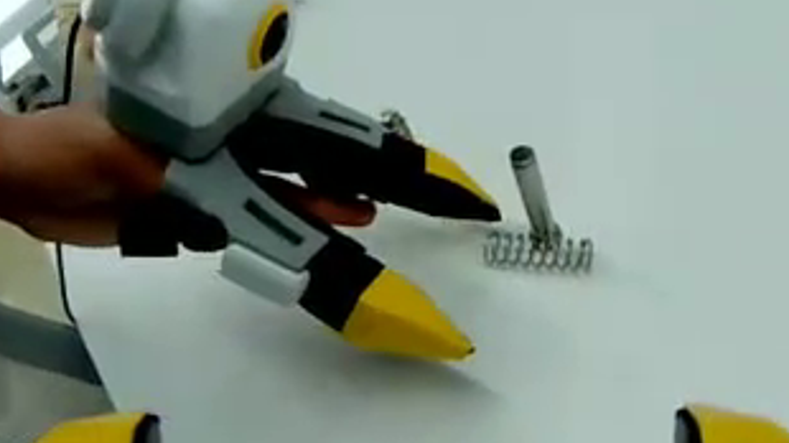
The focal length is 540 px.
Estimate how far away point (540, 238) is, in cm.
25.5
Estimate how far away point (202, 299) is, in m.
0.32
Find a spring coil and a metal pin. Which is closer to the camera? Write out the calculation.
Spring coil: at (507, 248), depth ~ 26.4 cm
Metal pin: at (530, 184), depth ~ 23.1 cm
Depths: 23.1 < 26.4
Closer to the camera: metal pin
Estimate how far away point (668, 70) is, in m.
0.32
